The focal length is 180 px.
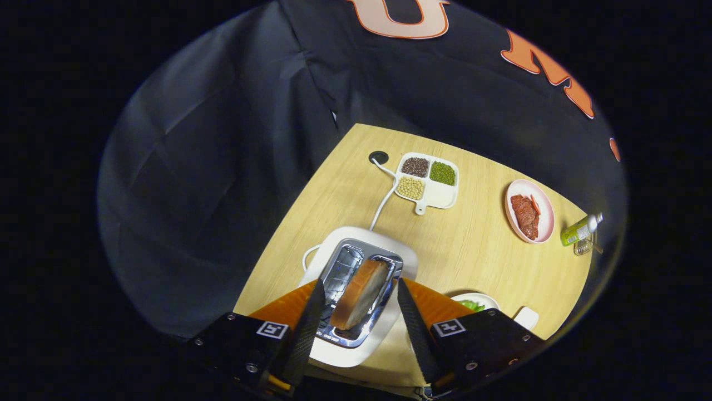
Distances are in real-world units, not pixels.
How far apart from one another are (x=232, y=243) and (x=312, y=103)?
0.807m

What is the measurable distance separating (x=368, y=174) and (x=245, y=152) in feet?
1.782

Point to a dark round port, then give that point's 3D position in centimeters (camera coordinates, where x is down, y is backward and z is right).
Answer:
(379, 157), at (-16.4, -49.9, 5.1)

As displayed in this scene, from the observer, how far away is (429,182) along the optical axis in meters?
0.418

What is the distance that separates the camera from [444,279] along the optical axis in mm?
321

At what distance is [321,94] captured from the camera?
2.071ft

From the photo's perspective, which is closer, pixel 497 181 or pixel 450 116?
pixel 497 181

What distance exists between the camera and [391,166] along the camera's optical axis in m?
0.477

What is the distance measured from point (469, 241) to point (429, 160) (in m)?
0.265

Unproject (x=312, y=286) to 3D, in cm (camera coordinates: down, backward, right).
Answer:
(7.2, -12.9, -3.9)

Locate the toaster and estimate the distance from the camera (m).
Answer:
(356, 289), 0.141 m

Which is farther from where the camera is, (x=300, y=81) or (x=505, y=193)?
(x=300, y=81)

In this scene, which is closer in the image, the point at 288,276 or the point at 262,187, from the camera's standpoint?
the point at 288,276

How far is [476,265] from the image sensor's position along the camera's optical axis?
1.053ft

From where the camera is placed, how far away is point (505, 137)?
408 millimetres

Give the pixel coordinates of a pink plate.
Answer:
[548,214]

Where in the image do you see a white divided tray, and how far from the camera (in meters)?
(439, 195), 0.399 meters

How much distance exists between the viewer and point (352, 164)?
0.500 m

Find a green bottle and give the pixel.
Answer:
(579,230)

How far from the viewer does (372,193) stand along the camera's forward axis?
1.452 ft

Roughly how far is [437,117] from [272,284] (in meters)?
0.768

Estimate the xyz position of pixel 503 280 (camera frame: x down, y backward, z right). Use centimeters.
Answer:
(19.1, -28.7, 32.5)

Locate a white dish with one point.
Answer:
[479,301]
